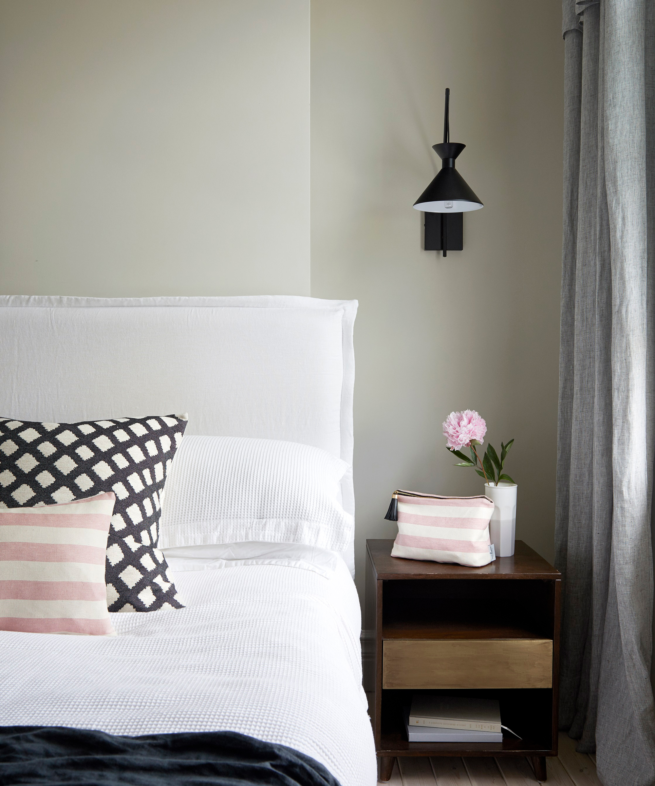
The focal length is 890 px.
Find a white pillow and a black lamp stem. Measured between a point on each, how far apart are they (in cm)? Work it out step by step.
White pillow: at (253, 494), depth: about 198.4 cm
Black lamp stem: at (444, 142), depth: about 253.1 cm
Difference across the image: about 105.8 cm
Depth difference = 253.1 - 198.4 = 54.7 cm
Straight-line distance = sqrt(difference across the image^2 + depth difference^2) = sqrt(105.8^2 + 54.7^2) = 119.1 cm
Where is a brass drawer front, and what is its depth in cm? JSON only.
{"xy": [467, 663], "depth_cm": 218.3}
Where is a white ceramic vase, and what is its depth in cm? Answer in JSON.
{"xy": [502, 517], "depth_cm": 231.9}
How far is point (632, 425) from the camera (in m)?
2.090
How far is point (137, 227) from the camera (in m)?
2.443
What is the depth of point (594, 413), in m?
2.233
